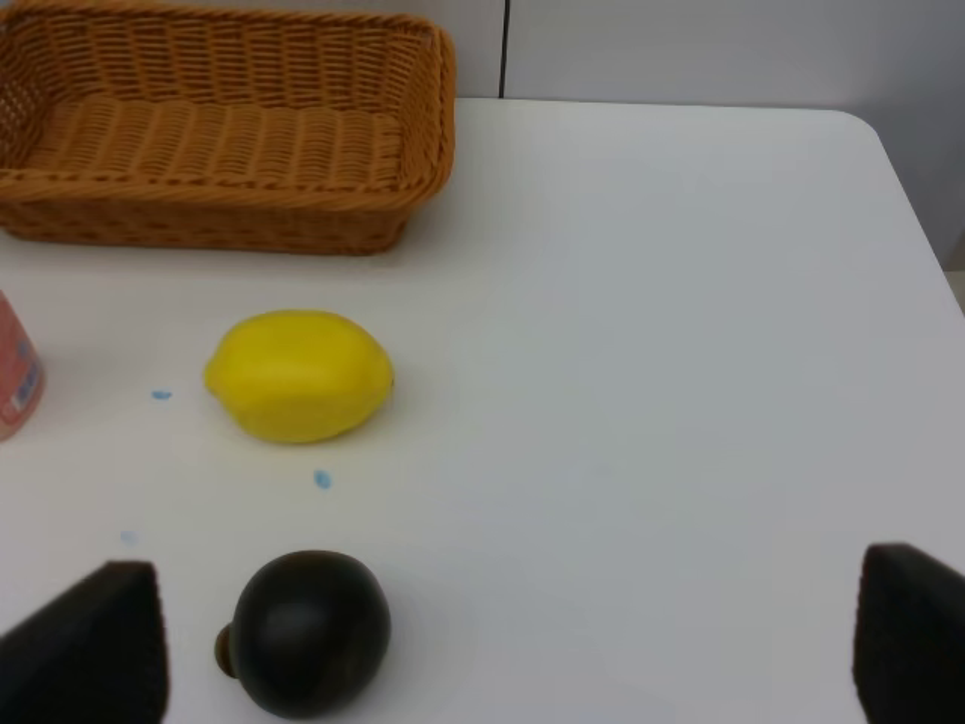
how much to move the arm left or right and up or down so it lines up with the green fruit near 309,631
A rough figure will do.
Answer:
Needs 7 cm left and 14 cm down to point at the green fruit near 309,631.
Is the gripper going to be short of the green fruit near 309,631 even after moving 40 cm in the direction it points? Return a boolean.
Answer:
False
